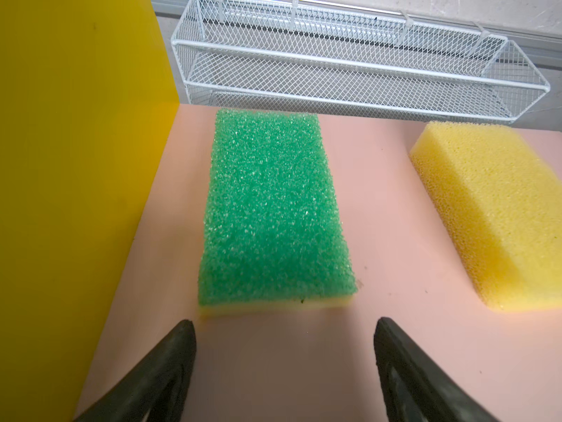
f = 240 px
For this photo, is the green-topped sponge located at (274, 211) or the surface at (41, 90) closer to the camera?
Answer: the surface at (41, 90)
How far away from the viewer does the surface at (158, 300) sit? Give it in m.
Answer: about 0.110 meters
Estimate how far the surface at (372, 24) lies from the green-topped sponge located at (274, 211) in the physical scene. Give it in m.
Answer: about 0.352 meters
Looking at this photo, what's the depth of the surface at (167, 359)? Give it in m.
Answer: about 0.077 meters
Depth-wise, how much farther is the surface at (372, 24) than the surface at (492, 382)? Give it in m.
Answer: about 0.221 meters
